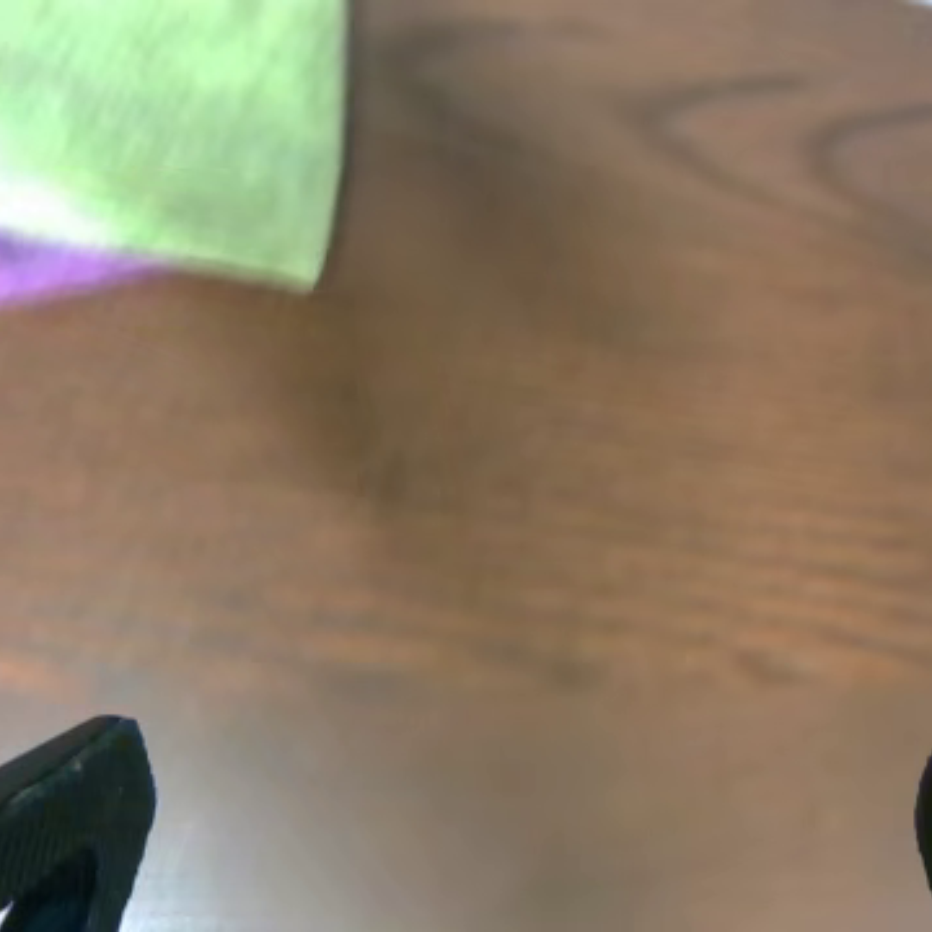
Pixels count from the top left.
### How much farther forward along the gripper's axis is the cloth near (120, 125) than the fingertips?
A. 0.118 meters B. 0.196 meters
B

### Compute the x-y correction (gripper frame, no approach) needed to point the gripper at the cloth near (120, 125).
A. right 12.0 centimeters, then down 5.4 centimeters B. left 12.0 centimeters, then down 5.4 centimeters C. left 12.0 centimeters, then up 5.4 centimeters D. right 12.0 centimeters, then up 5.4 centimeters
C

